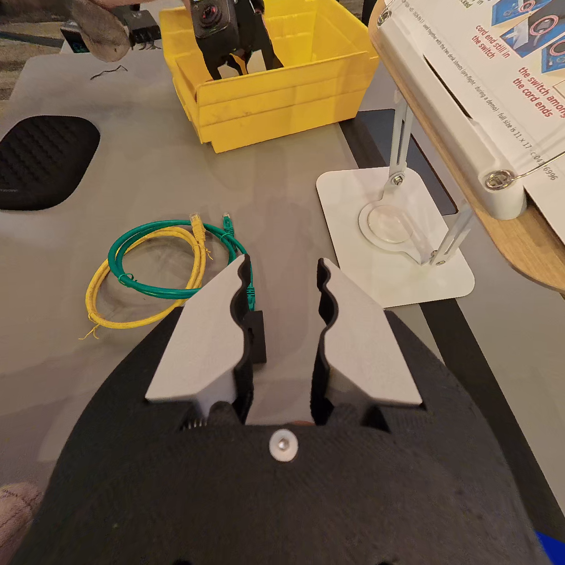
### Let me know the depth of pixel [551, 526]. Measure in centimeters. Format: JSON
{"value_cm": 21}

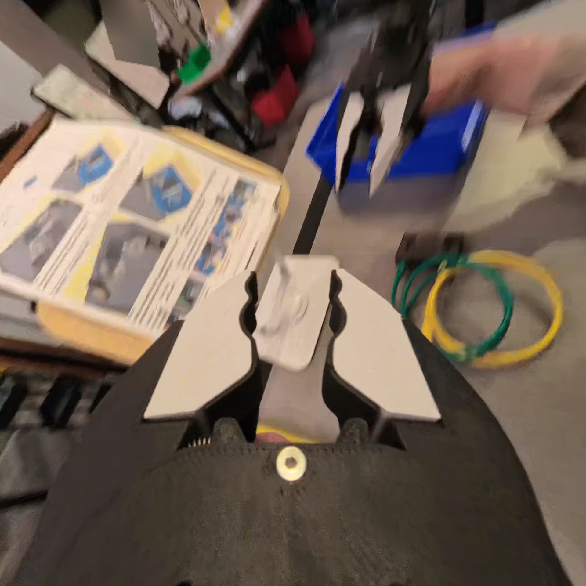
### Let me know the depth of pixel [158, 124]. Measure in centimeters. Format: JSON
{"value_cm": 423}

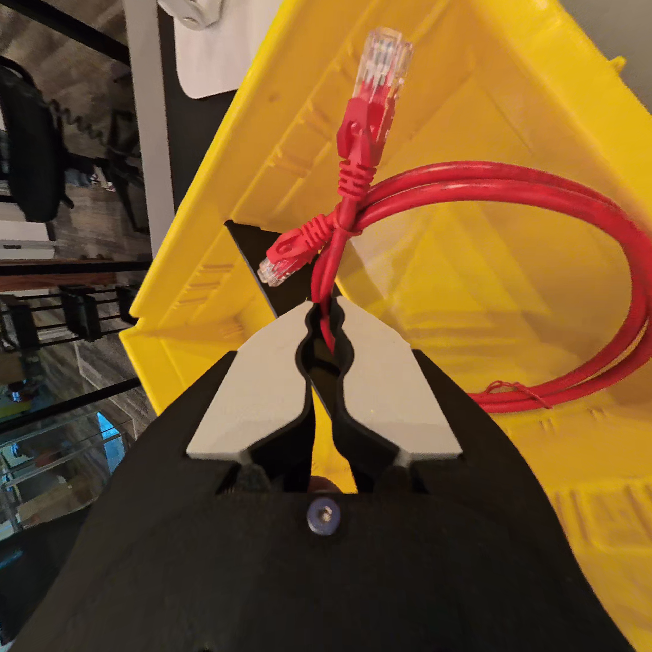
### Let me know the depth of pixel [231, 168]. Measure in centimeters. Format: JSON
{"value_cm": 13}

